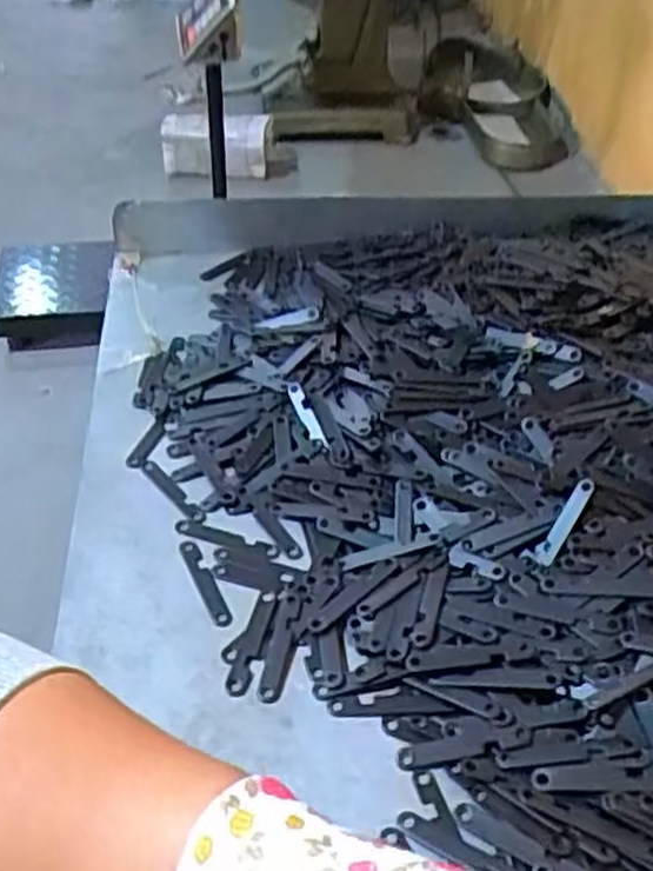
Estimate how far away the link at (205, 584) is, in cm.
41.0
